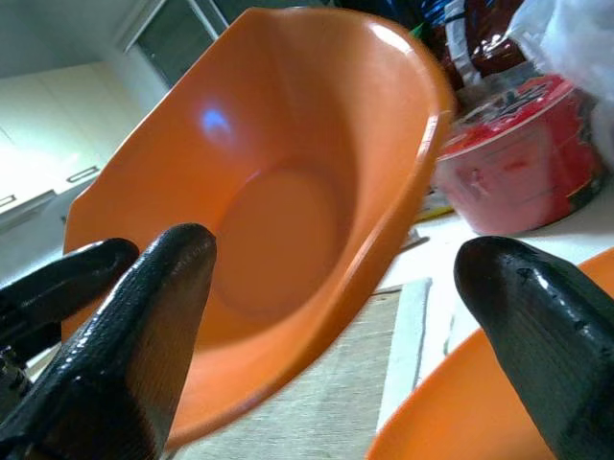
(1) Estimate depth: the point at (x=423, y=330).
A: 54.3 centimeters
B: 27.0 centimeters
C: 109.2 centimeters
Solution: B
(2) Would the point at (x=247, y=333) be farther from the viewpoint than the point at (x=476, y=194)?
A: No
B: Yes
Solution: A
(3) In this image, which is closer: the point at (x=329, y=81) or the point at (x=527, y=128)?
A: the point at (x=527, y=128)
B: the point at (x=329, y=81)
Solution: B
